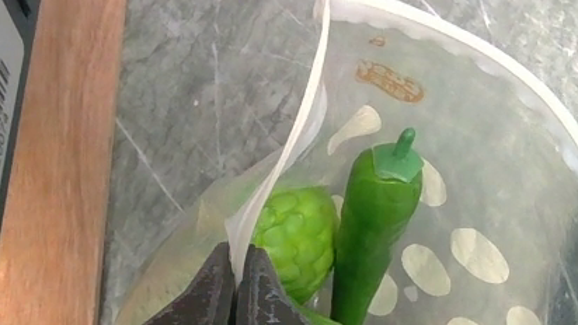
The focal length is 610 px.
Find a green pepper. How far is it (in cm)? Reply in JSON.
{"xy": [382, 199], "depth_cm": 24.9}
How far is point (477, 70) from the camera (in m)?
0.177
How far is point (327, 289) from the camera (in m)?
0.335
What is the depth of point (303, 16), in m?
0.424
